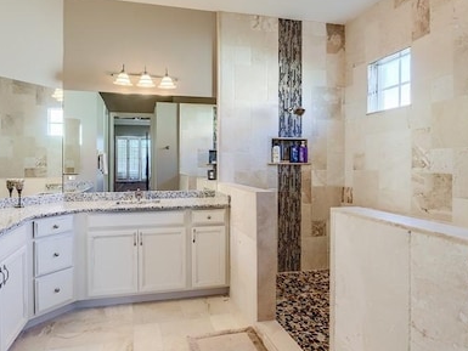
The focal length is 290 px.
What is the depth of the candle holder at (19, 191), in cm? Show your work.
Edges: (19, 178), (19, 207)
Physical size ≈ 25.6 cm
Apparent size = 207 - 178 = 29 px
Distance = focal length · physical size / apparent size = 290 · 25.6 / 29 = 256.0 cm
